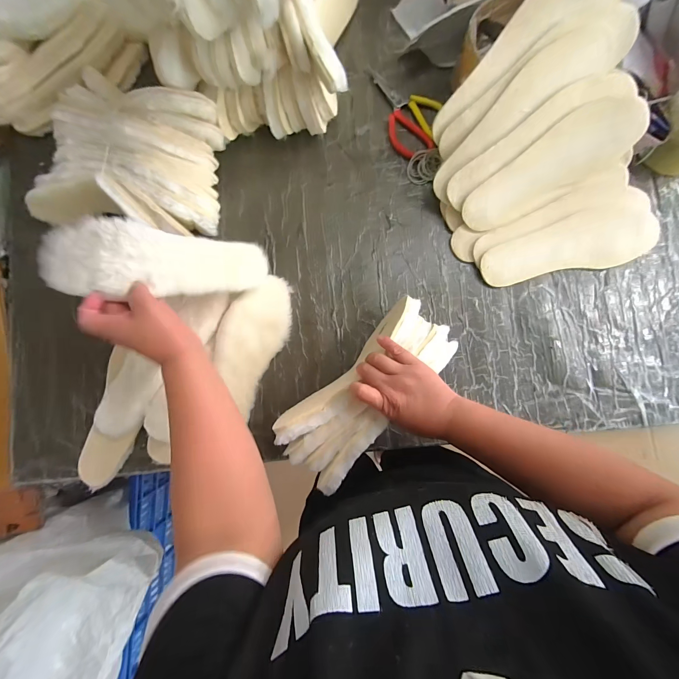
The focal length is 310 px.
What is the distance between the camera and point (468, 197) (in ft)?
1.572

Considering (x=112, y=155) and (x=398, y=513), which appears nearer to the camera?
(x=398, y=513)

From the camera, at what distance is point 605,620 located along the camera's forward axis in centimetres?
17.2

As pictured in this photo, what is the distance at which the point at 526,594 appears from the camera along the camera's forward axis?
7.63 inches

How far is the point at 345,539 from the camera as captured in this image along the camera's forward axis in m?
0.250

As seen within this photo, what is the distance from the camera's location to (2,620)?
47.6 centimetres

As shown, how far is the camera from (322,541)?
0.850 feet

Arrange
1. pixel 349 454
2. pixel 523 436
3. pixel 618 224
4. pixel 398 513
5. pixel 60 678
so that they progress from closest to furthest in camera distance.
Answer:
pixel 398 513, pixel 523 436, pixel 349 454, pixel 618 224, pixel 60 678

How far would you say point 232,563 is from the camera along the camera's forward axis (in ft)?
0.874

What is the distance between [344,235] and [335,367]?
22.4 centimetres

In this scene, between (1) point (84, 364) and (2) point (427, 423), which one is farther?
(1) point (84, 364)

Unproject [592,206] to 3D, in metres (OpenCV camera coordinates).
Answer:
(0.391, -0.205, 0.483)

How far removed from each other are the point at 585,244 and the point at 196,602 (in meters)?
0.661

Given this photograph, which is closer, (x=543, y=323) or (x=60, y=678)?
(x=543, y=323)

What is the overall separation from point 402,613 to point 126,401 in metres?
0.452

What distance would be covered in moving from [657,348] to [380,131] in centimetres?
56.1

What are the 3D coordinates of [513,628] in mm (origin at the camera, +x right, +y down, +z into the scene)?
(102, 169, 183)

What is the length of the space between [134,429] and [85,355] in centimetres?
17.5

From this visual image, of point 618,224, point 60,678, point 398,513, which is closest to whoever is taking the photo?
point 398,513

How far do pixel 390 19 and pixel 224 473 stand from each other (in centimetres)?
75.7

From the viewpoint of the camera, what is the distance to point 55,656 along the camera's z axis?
21.48 inches

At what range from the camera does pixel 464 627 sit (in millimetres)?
189

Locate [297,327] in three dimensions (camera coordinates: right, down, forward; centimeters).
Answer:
(-6.9, -2.0, 51.5)
